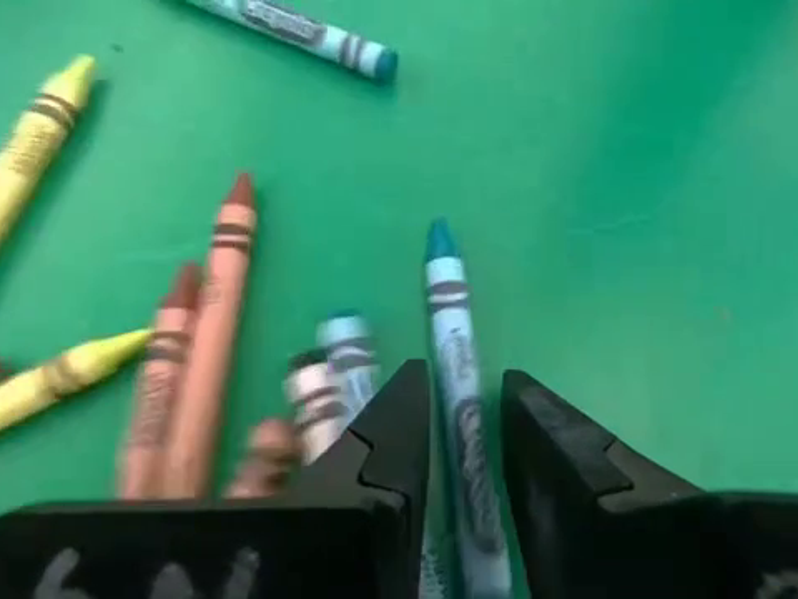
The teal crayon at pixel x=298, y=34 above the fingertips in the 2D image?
Yes.
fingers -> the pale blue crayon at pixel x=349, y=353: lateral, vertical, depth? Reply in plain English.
The fingertips need to go 2.4 cm to the left, 0.7 cm up and 0.5 cm forward.
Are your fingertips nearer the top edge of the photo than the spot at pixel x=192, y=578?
Yes.
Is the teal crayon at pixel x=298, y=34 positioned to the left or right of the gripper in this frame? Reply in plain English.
Confirmed: left.
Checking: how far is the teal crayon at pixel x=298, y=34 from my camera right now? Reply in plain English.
14.6 cm, roughly.
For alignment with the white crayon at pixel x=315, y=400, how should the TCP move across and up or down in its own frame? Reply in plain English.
You'd go 3.0 cm to the left and 0.0 cm down.
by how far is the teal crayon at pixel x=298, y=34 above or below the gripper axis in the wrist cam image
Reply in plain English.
Around 7.3 cm up, I think.
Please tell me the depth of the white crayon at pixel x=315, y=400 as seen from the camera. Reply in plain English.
I'd estimate 10.7 cm.
